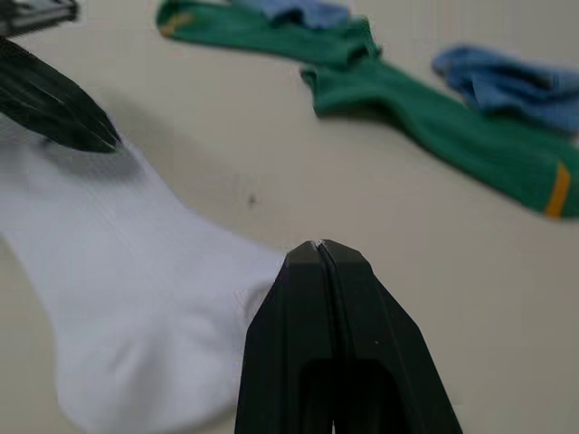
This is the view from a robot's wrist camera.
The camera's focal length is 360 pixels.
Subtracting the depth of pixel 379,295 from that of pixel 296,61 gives two hundred forty-four millimetres.
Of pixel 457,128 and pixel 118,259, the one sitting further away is pixel 457,128.
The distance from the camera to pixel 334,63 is two hundred ninety-seven millimetres.
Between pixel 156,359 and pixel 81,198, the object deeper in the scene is pixel 81,198.
